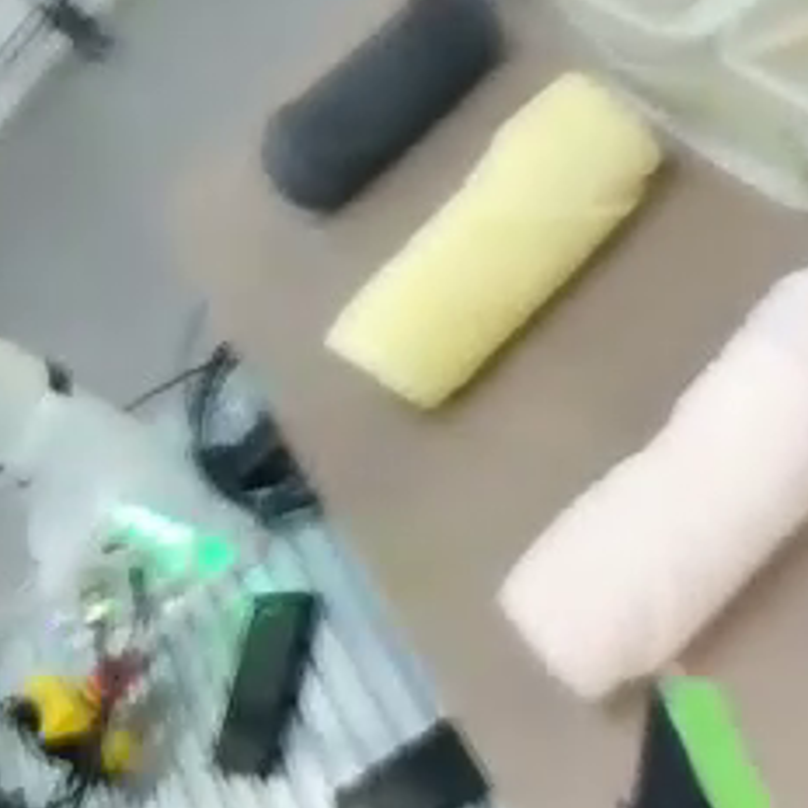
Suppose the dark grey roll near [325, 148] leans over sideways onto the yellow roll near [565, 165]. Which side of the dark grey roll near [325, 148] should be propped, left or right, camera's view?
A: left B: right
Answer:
B
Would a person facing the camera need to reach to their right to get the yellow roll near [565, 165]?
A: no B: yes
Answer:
A
